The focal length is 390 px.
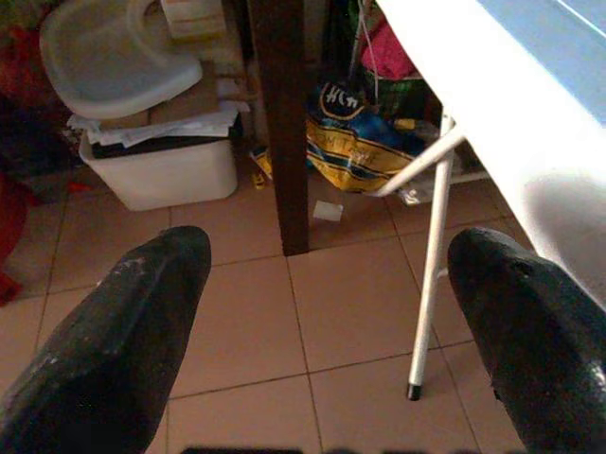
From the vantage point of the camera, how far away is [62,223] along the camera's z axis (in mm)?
983

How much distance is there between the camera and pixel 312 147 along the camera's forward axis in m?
0.879

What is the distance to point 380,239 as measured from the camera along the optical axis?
0.961 m

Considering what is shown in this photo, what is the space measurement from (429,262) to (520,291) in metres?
0.723

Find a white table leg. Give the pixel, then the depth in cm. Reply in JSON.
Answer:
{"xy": [431, 246], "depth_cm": 75.5}

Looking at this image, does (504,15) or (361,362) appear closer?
(504,15)

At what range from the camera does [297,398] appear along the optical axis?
2.517 ft

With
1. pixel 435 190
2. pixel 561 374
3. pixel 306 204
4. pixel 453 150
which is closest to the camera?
pixel 561 374

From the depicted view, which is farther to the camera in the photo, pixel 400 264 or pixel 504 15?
pixel 400 264

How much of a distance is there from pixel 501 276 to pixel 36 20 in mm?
1122

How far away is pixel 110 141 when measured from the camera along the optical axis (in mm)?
799

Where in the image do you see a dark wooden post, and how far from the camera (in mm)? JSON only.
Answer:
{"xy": [279, 113], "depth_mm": 583}

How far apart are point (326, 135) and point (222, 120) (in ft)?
0.745

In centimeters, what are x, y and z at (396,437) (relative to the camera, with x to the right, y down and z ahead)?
(16.7, 39.7, 72.4)

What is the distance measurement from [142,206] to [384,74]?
0.657 meters

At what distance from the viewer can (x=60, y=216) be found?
997 millimetres

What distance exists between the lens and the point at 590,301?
6.7 cm

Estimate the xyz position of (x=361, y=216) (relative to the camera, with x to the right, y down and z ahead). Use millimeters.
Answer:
(139, -29, 1004)

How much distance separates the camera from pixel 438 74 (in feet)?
0.634
